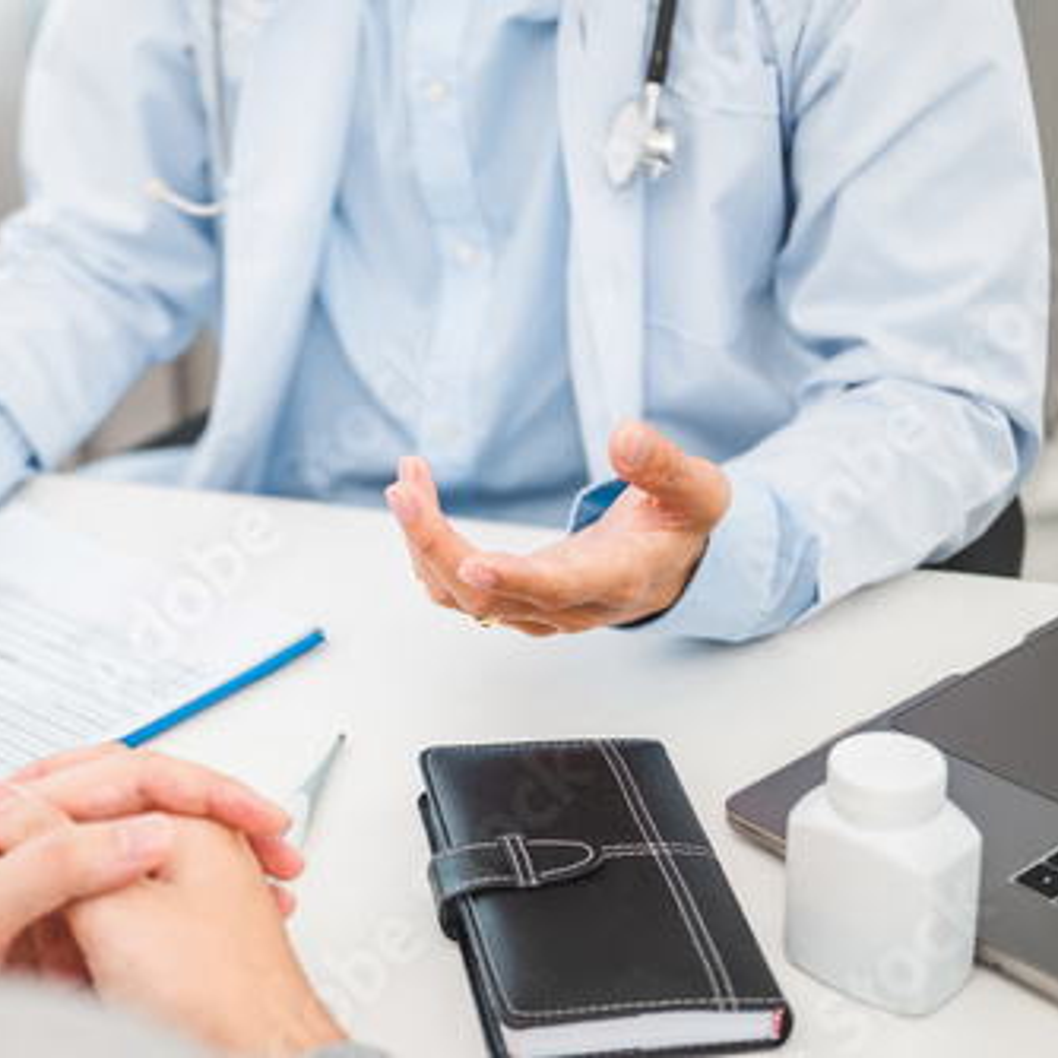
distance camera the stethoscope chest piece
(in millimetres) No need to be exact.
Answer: 1196
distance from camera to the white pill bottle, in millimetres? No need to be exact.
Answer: 789
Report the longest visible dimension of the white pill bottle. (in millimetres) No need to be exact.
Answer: 94
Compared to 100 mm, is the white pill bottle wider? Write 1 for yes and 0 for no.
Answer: 0
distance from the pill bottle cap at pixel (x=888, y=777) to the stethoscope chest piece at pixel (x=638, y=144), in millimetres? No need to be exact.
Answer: 494
